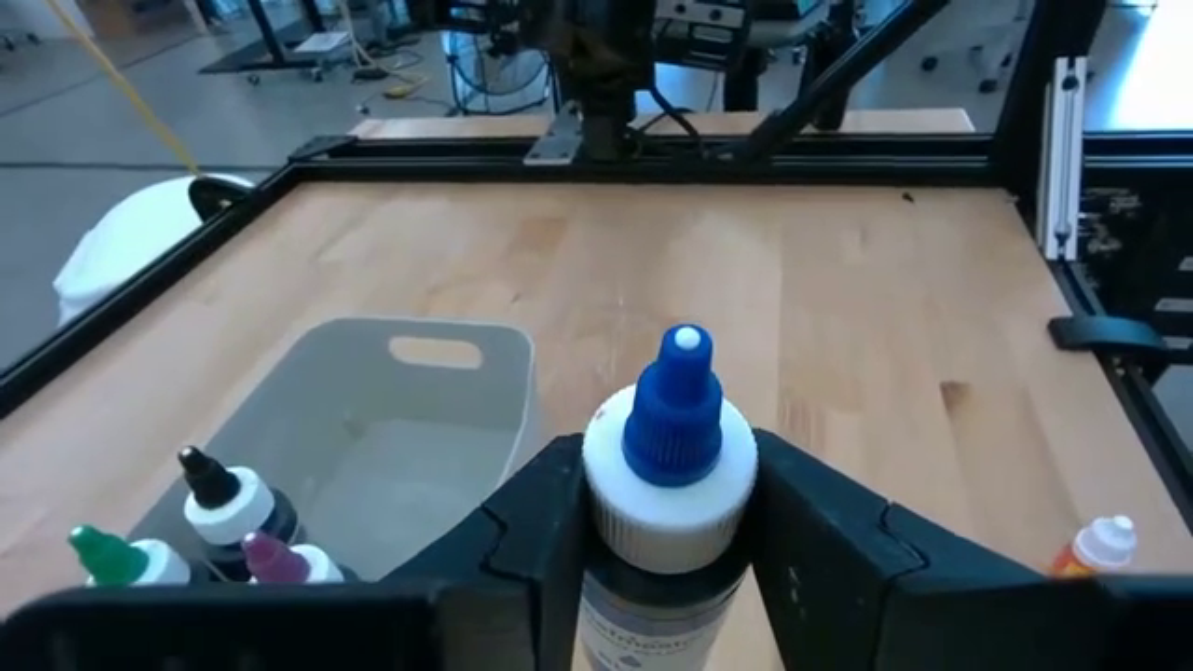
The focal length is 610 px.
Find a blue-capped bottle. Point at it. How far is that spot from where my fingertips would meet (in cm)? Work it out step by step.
Where the fingertips would meet: at (657, 448), depth ~ 11.0 cm
Blue-capped bottle: at (668, 437), depth ~ 8.2 cm
Ahead = object depth - fingertip depth = 8.2 - 11.0 = -2.8 cm
Right of the fingertips ~ -0.1 cm
Down from the fingertips ~ -0.6 cm
Total distance = sqrt(ahead**2 + right**2 + down**2) = sqrt((-2.8)**2 + (-0.1)**2 + (-0.6)**2) = 2.9 cm
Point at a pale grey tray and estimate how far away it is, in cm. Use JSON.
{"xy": [383, 425], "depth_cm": 37.9}
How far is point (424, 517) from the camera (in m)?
0.329
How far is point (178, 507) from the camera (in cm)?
26.2
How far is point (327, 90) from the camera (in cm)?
375.8
